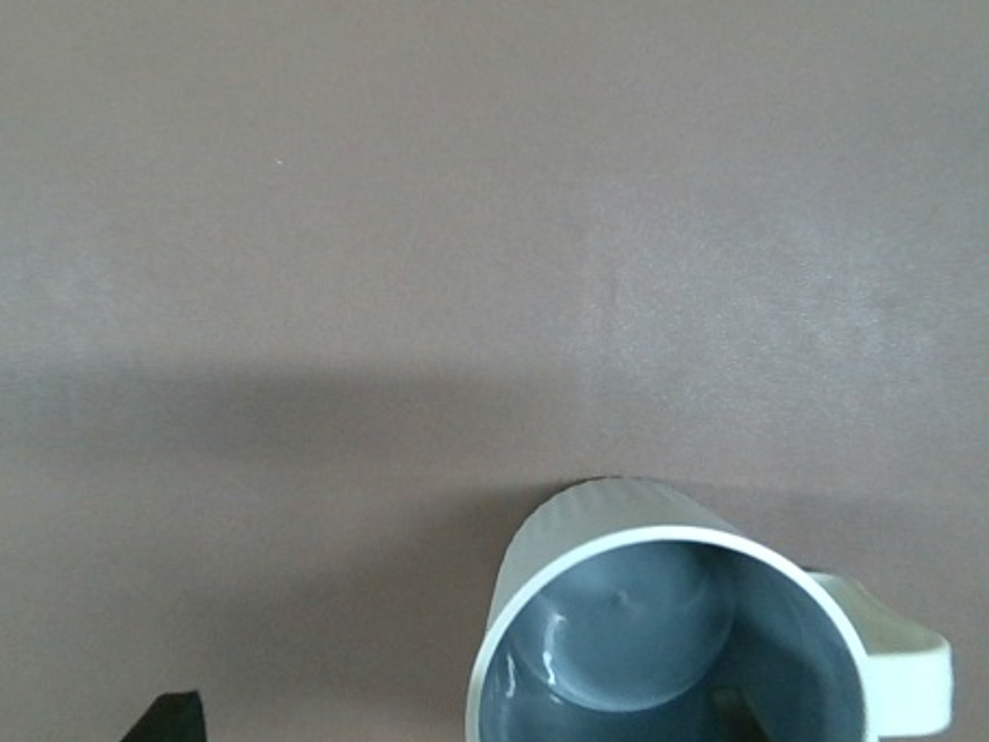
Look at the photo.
the cup @ x=668, y=734 L/R ... right
depth reading for the cup @ x=668, y=734 (m) ... 0.236
